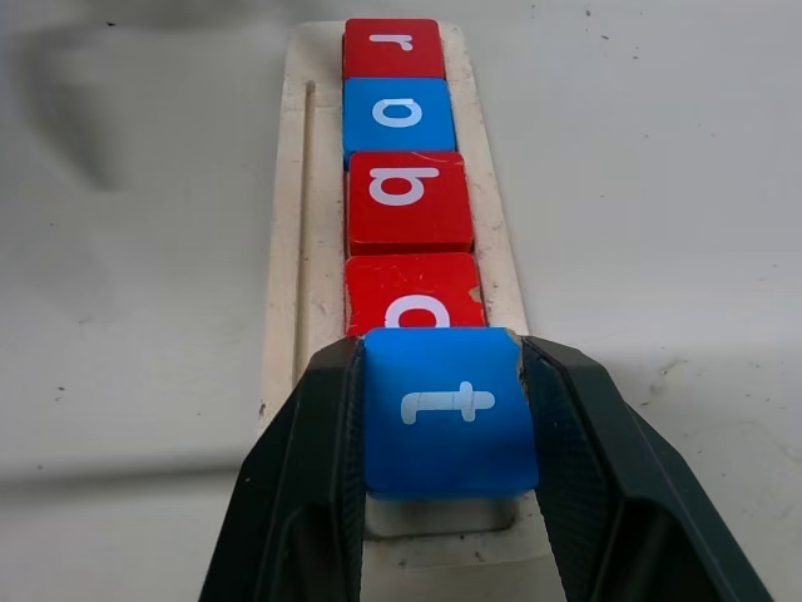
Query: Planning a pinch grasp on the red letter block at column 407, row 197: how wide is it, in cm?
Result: It's about 3.0 centimetres across.
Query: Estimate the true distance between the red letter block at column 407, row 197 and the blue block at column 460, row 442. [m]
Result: Somewhere around 0.064 metres.
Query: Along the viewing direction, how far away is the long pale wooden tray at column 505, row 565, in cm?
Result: About 9.4 centimetres from the camera.
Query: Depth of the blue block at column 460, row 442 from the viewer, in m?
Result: Approximately 0.084 metres.
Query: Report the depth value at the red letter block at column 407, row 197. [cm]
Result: 12.4 centimetres from the camera.
